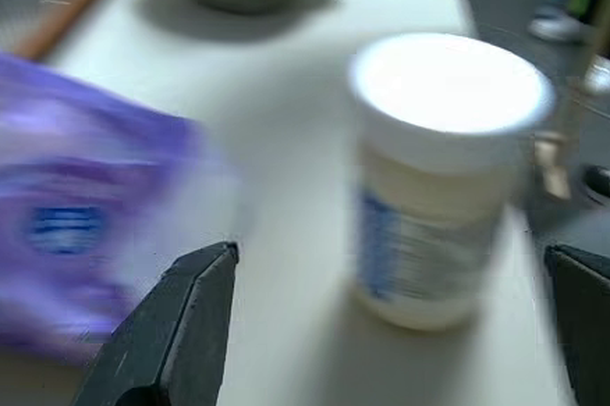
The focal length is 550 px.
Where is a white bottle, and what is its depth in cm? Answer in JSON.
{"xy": [454, 106], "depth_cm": 17.5}
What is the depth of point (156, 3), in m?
0.467
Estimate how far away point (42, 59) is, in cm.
39.4
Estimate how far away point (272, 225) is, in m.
0.278
